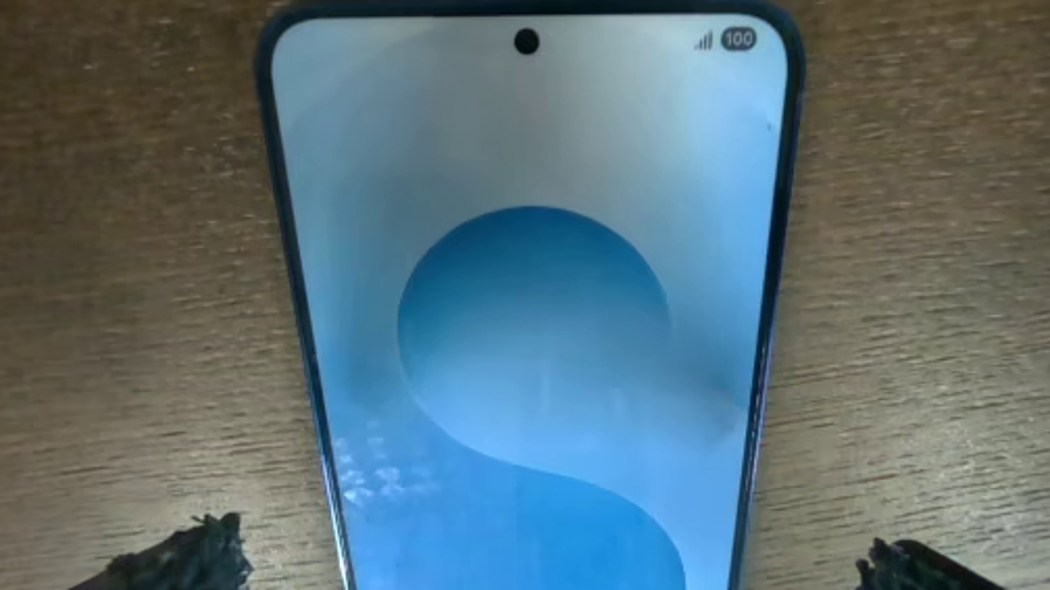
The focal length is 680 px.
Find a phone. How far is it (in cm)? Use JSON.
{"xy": [532, 149], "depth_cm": 9.9}
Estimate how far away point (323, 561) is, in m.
0.142
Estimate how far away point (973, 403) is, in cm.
12.6
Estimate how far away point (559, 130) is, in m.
0.098
